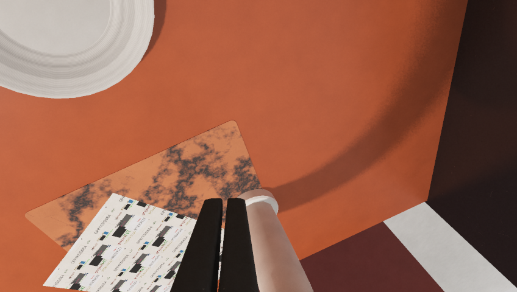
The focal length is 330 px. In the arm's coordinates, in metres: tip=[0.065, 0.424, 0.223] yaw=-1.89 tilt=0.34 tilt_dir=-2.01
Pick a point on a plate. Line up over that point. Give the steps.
Plate: pixel (71, 44)
Where the gripper would land: (147, 11)
Gap right in the picture ≈ -0.082 m
Gap up in the picture ≈ -0.030 m
Picture right, in the arm's axes = (cos(yaw), sin(yaw)) = (cos(-1.89), sin(-1.89)) = (-0.314, -0.949)
Picture up, in the arm's axes = (-sin(yaw), cos(yaw)) = (0.949, -0.314)
Move = gap right * picture right + gap up * picture up = -0.082 * (-0.314, -0.949) + (-0.030) * (0.949, -0.314) = (-0.003, 0.087) m
Target = tip + move = (0.065, 0.424) + (-0.003, 0.087) = (0.062, 0.511) m
Length of the move = sqrt((-0.003)^2 + 0.087^2) = 0.087 m
Lined up before moving (within 0.02 m)? 0.087 >= 0.02, so no
